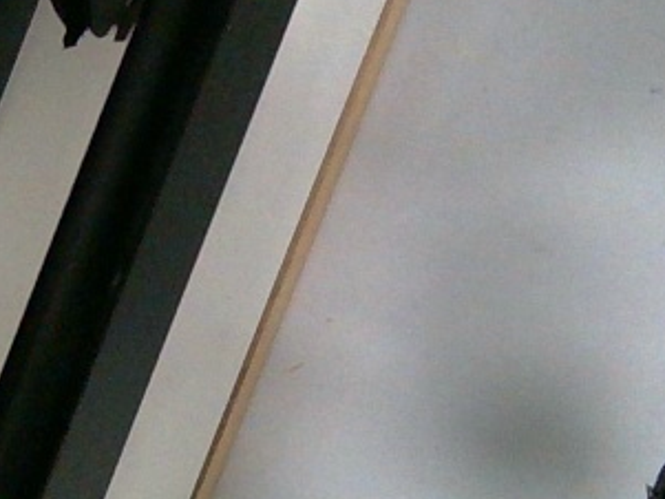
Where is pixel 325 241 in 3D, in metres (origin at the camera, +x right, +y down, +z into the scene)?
(-0.002, -0.002, 0.238)

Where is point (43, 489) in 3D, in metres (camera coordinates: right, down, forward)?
(-0.024, 0.020, 0.071)

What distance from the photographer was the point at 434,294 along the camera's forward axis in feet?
0.749

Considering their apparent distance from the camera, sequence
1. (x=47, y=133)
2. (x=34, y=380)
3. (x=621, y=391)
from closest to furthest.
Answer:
1. (x=34, y=380)
2. (x=47, y=133)
3. (x=621, y=391)

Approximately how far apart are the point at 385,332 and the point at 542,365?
38 millimetres

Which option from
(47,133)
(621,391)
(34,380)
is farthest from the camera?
(621,391)

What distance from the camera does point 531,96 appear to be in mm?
230

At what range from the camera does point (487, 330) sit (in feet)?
0.733

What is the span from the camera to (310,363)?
23.4 cm

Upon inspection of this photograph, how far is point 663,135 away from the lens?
22.1cm

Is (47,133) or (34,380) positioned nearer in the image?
(34,380)

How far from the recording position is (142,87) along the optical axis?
0.237ft

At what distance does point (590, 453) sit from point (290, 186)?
9.4 cm

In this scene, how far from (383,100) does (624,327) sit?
8.3 cm

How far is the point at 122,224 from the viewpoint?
7.2 cm

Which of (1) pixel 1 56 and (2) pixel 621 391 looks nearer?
(1) pixel 1 56

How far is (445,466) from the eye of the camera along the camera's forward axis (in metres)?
0.221

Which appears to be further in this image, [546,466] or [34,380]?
[546,466]

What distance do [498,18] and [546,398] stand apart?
97 millimetres

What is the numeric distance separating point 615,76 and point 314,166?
0.075m

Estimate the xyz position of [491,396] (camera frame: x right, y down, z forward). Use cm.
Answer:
(3.8, 3.6, 22.1)

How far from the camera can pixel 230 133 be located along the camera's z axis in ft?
0.286

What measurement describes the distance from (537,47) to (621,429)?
95mm
